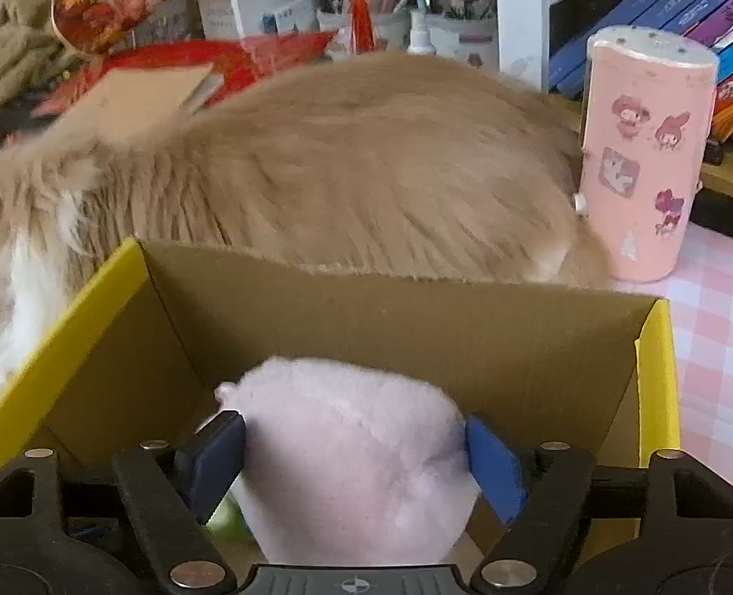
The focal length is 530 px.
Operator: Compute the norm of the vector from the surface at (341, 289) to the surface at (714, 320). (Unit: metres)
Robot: 0.261 metres
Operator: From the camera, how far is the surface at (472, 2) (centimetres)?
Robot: 55.4 centimetres
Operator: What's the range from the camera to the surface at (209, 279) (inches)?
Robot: 9.1 inches
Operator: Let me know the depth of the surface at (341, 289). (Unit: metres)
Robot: 0.215 metres
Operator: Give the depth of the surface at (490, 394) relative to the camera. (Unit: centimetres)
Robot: 23.2 centimetres
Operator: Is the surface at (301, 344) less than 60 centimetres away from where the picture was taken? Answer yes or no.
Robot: yes
